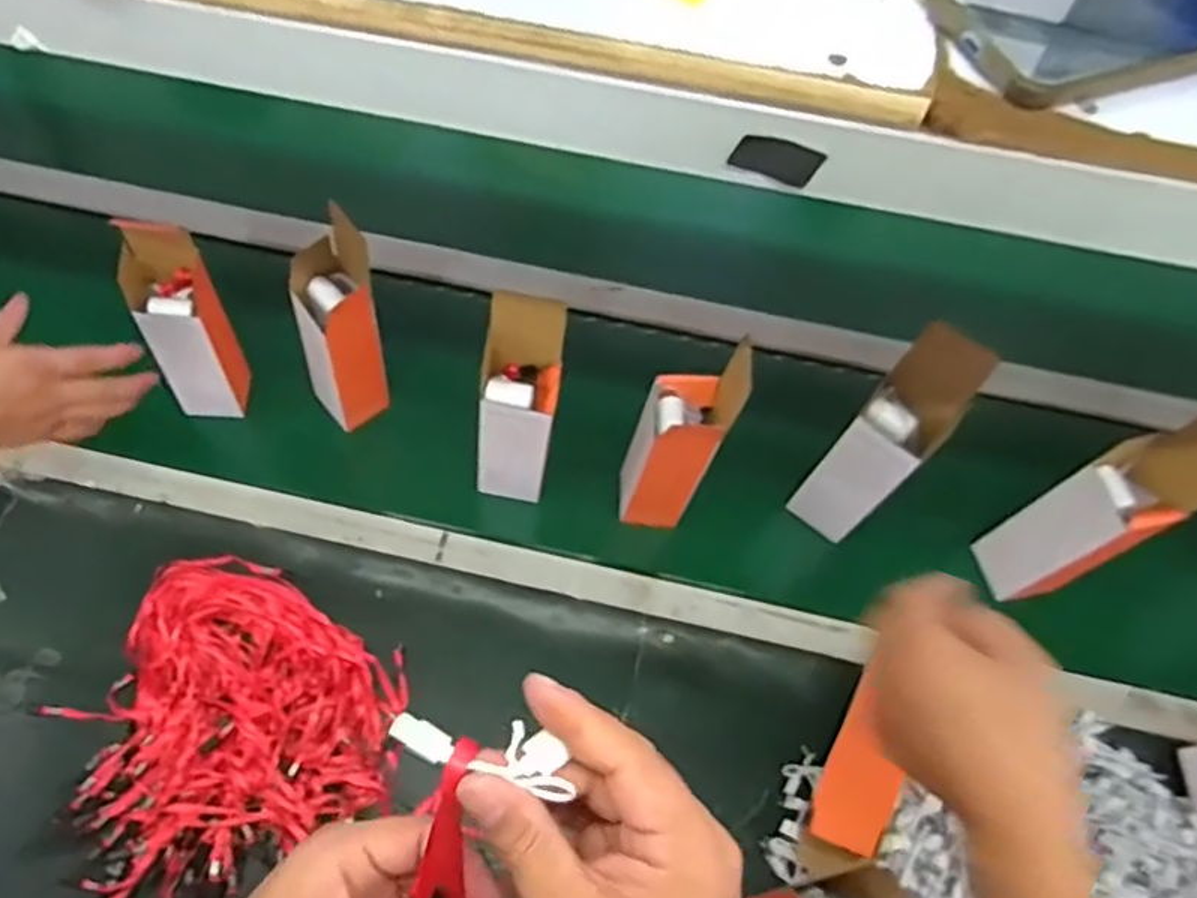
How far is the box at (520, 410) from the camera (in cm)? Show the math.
Edges: (532, 297), (503, 498)
True size ≈ 19.0 cm
Size in pixels = √((532 − 503)² + (498 − 297)²) = 203 px
Focal length ≈ 850 px
Depth = focal length × true size / size in pixels = 850 × 19.0 / 203 = 79.6 cm
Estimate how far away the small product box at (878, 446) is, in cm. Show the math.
Edges: (970, 338), (817, 534)
True size ≈ 22.5 cm
Size in pixels = √((970 − 817)² + (534 − 338)²) = 249 px
Depth = focal length × true size / size in pixels = 850 × 22.5 / 249 = 76.8 cm
